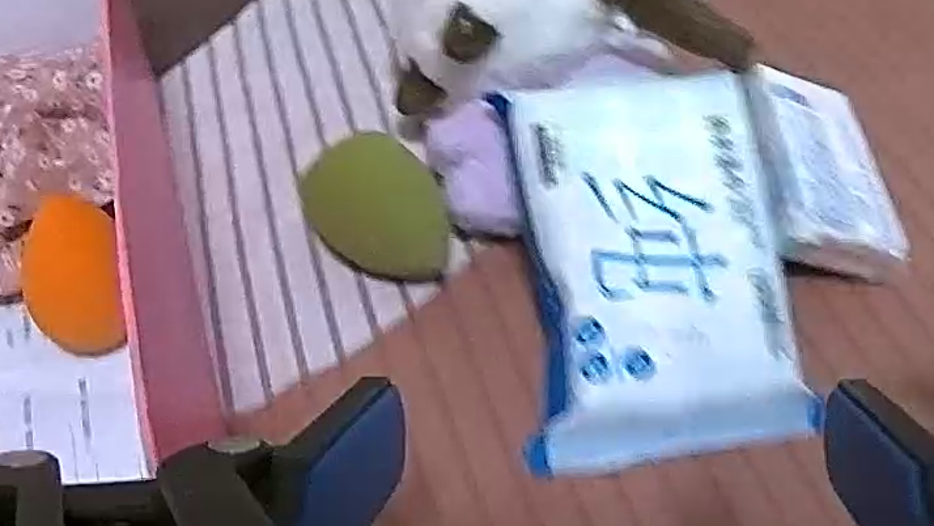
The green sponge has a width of 5.3 cm.
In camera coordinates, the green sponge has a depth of 29.2 cm.
